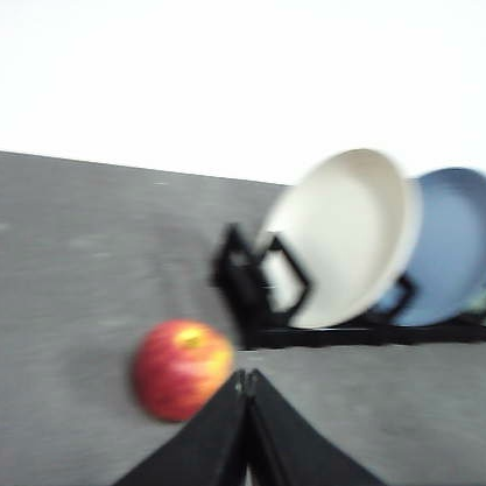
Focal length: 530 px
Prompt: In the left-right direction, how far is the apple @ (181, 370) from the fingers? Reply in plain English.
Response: Centering the tool tip on the apple @ (181, 370) calls for a sideways translation of 4.8 centimeters to the left.

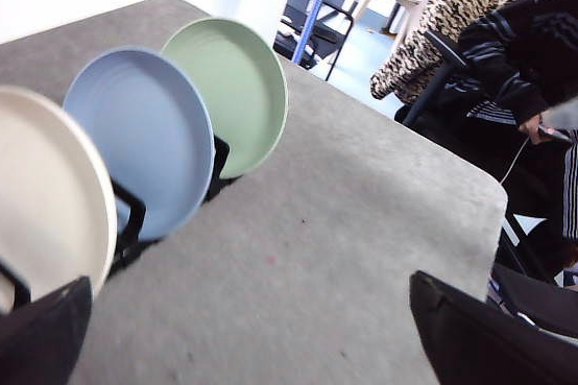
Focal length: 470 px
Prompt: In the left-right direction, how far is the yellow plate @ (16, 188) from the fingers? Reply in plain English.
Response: Centering the tool tip on the yellow plate @ (16, 188) calls for a sideways translation of 22.7 centimeters to the left.

